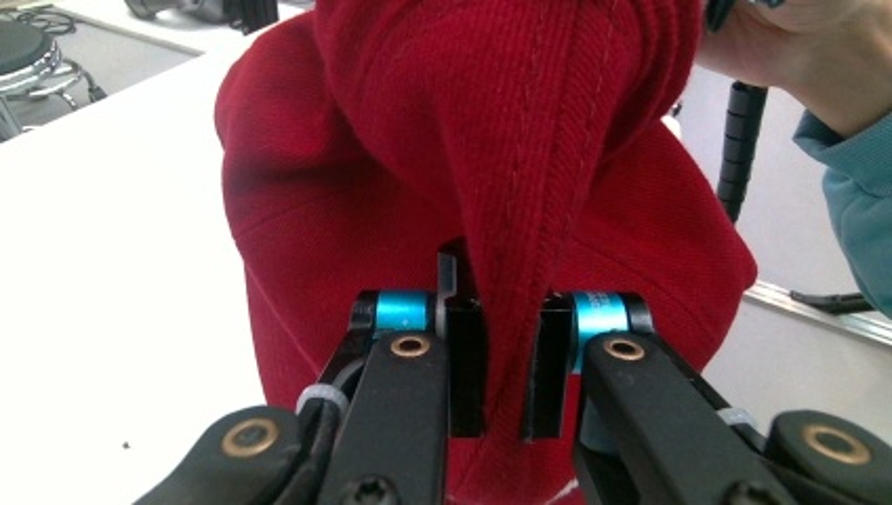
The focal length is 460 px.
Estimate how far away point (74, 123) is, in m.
0.430
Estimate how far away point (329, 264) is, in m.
0.131
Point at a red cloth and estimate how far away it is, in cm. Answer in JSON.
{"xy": [432, 120], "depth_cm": 8.5}
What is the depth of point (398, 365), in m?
0.070
